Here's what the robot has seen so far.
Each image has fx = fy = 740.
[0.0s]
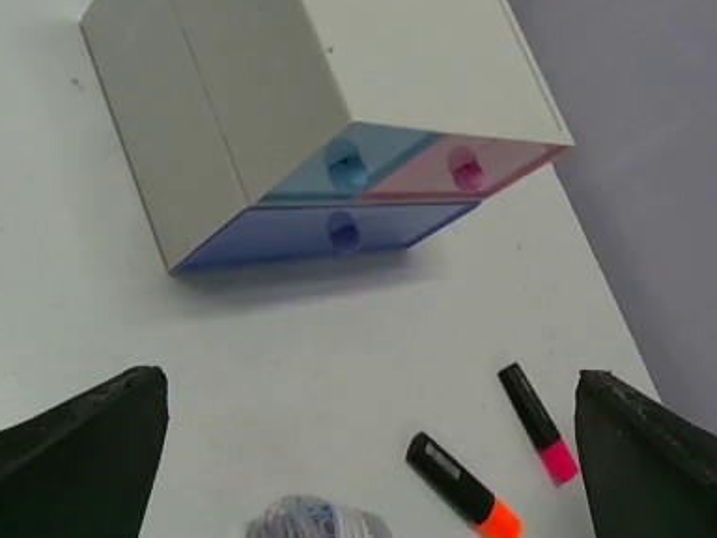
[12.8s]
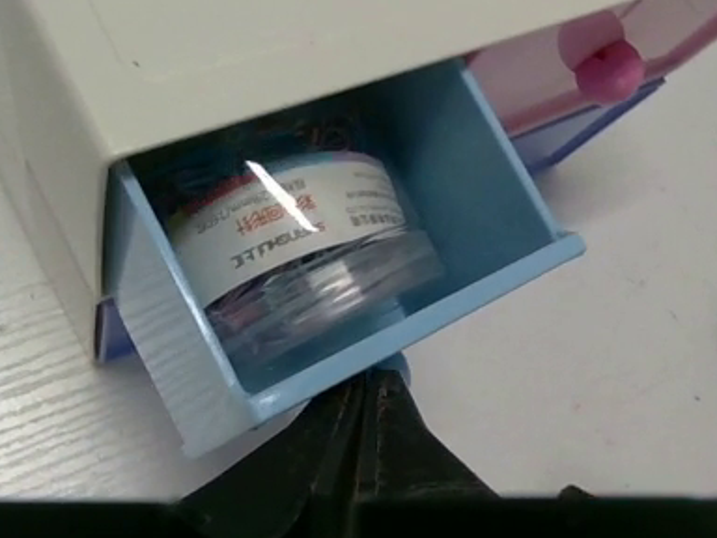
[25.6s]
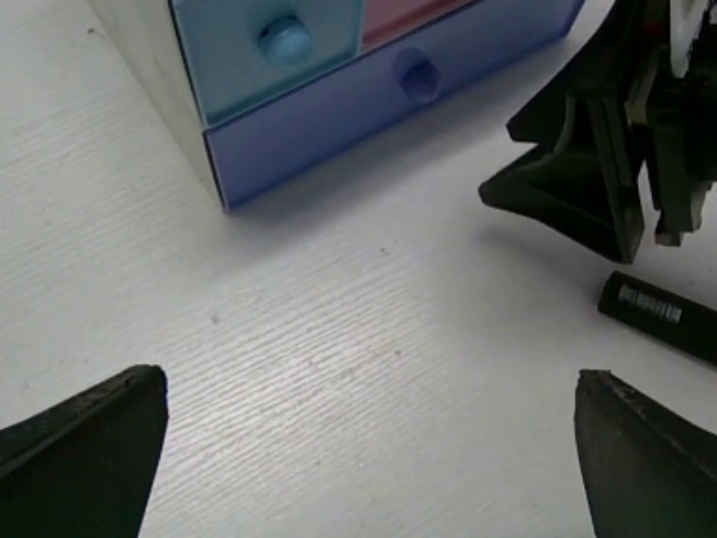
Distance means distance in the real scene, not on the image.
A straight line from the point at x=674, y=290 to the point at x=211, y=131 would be 24.6 centimetres long.
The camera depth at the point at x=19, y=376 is 34.2 centimetres.
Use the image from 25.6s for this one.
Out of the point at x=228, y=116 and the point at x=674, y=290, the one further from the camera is the point at x=674, y=290.
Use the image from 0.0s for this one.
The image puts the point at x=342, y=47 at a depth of 34.5 centimetres.
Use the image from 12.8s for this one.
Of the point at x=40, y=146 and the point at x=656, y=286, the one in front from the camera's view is the point at x=40, y=146.
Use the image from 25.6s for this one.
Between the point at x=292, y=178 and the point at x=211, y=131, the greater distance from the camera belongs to the point at x=292, y=178.
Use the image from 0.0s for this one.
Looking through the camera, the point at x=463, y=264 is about 64.3 centimetres away.
